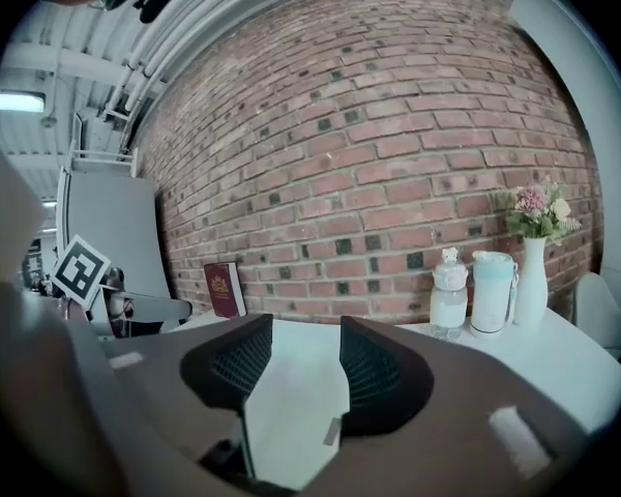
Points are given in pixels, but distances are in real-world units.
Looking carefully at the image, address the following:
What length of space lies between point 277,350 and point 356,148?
1.858 ft

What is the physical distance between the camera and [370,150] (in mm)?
340

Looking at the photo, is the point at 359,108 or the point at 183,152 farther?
the point at 183,152

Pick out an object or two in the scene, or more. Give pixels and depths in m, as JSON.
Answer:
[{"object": "folder", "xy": [224, 290], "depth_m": 0.527}]

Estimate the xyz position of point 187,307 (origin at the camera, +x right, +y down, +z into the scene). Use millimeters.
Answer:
(-164, 82, 172)

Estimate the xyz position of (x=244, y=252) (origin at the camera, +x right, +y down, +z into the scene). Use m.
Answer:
(-0.231, 0.014, 0.524)

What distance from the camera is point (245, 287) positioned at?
0.55 meters

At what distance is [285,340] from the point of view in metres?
0.41

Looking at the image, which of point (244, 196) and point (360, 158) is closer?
point (360, 158)

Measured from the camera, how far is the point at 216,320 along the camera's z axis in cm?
53.3

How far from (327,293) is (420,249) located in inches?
10.79

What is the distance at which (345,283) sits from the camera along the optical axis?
420 mm

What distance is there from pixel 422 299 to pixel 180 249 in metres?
1.05

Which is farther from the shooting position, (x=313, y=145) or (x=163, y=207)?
(x=163, y=207)

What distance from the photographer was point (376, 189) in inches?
13.92

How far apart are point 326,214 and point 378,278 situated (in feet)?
0.70

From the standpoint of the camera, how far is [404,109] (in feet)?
0.93

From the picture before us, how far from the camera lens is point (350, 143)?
352 mm
